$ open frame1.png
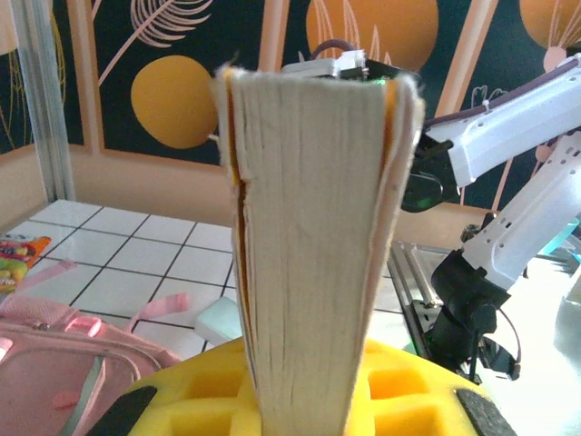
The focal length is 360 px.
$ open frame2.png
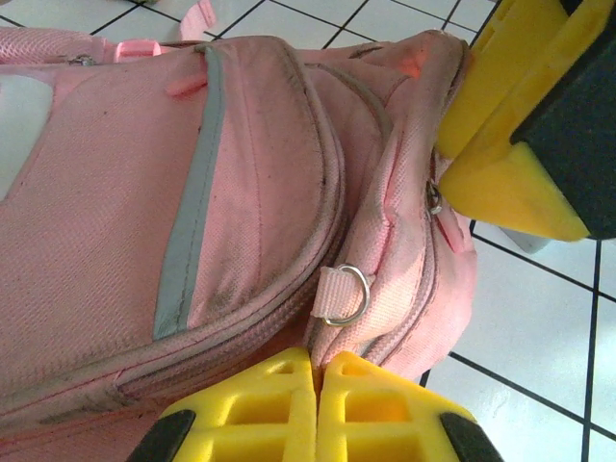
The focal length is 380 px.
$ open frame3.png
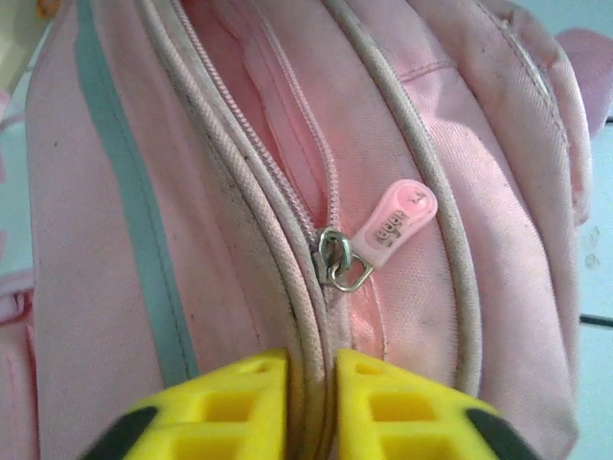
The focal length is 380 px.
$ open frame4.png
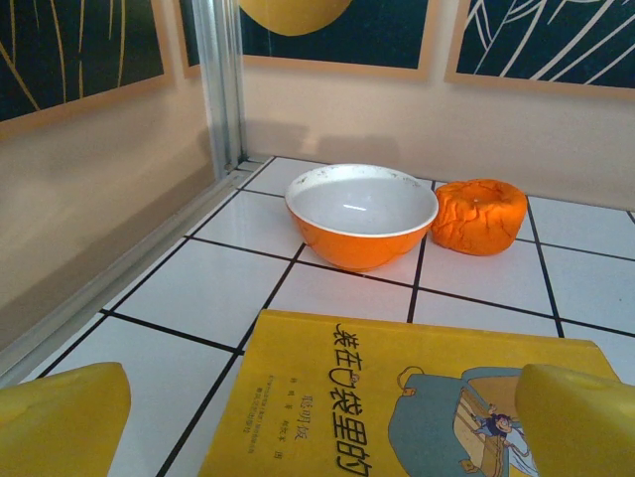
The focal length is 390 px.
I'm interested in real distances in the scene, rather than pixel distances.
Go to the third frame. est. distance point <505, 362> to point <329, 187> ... 7 cm
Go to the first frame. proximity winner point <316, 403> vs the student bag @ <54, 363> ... point <316, 403>
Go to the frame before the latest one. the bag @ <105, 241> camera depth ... 14 cm
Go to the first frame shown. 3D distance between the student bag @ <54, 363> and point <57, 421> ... 6 cm
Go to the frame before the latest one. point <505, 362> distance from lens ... 10 cm
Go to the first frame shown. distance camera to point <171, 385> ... 6 cm
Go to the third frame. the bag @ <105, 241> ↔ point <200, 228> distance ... 6 cm
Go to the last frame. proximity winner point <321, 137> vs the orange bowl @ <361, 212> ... the orange bowl @ <361, 212>
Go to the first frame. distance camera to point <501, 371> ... 51 cm
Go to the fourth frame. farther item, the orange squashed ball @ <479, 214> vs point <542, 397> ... the orange squashed ball @ <479, 214>
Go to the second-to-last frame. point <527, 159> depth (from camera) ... 12 cm
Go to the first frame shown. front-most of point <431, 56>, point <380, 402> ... point <380, 402>
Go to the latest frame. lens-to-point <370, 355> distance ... 23 cm
